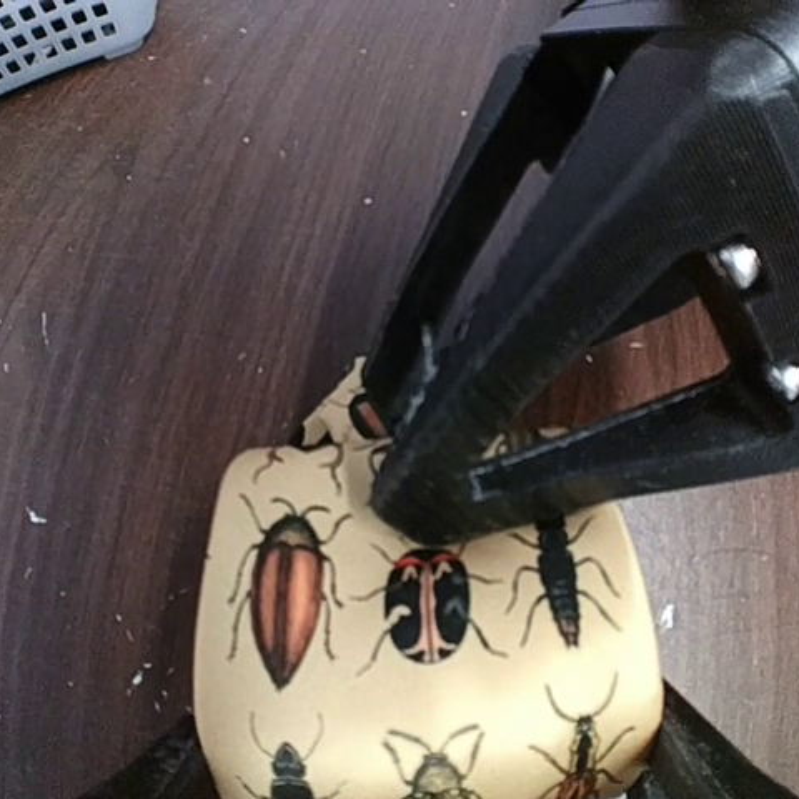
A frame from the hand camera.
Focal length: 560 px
if the hand moves 300 mm straight ahead, does it still fall short of the white basket at [10, 45]
Reply YES or NO. NO
Does the end effector have to travel left to line up with the white basket at [10, 45]? Reply YES or NO. YES
